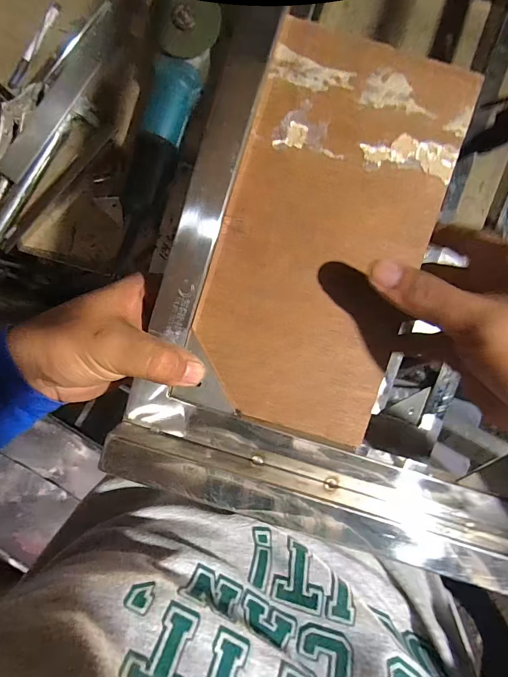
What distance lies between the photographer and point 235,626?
0.166m

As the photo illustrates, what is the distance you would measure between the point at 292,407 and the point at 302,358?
0.113 ft

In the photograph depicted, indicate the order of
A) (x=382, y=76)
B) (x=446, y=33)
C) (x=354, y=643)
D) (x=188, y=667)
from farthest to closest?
(x=446, y=33), (x=382, y=76), (x=354, y=643), (x=188, y=667)

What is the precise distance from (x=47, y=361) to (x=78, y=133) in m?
0.483

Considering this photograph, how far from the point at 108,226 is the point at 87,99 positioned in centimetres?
17.8

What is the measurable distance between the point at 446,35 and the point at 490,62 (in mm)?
75

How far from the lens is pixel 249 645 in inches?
6.32

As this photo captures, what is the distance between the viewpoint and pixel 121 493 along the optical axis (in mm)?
287

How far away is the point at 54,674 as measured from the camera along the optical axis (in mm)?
133

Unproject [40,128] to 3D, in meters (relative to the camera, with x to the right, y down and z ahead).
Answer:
(-0.313, -0.307, 0.550)

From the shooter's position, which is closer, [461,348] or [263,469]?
[461,348]

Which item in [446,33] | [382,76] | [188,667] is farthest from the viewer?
[446,33]

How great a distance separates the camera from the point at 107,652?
0.139 meters

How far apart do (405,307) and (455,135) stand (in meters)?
0.122

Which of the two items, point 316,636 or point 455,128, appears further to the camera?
point 455,128

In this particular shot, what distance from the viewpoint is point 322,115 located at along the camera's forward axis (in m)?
0.234

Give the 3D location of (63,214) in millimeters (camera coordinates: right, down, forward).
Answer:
(-294, -191, 581)

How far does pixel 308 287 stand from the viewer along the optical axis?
0.811ft

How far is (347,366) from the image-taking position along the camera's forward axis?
251mm

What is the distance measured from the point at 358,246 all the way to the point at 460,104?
0.104 metres

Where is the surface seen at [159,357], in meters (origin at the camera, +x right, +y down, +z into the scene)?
(-0.056, 0.011, 0.223)

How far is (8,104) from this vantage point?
1.710 ft
